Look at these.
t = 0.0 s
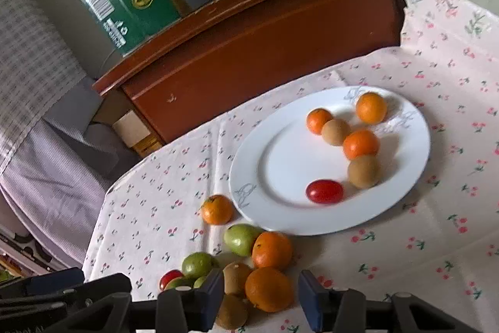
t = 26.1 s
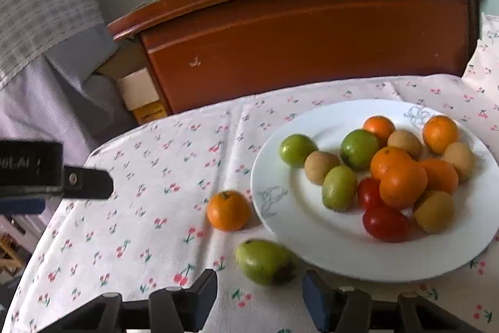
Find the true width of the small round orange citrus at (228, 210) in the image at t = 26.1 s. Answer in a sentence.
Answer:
It measures about 3.4 centimeters.
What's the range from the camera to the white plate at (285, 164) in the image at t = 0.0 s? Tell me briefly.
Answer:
29.4 centimeters or so.
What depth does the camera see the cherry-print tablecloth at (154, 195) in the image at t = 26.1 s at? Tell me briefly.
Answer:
27.3 centimeters from the camera.
